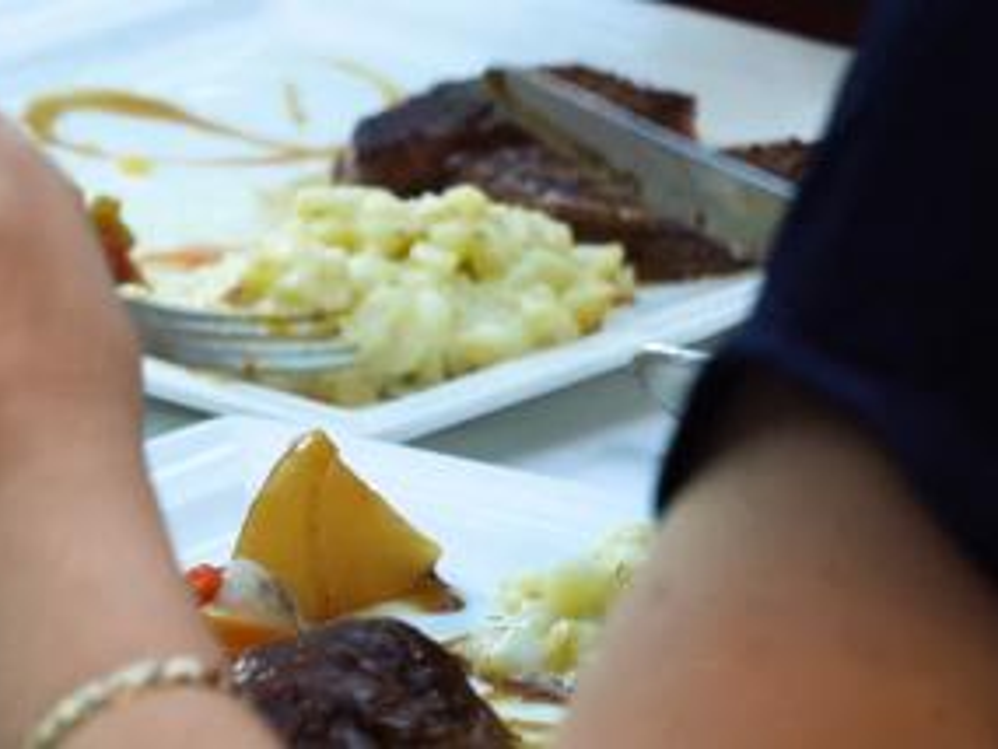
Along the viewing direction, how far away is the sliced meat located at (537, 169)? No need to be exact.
about 1.5 m

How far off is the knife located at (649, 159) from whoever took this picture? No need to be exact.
about 1.5 m

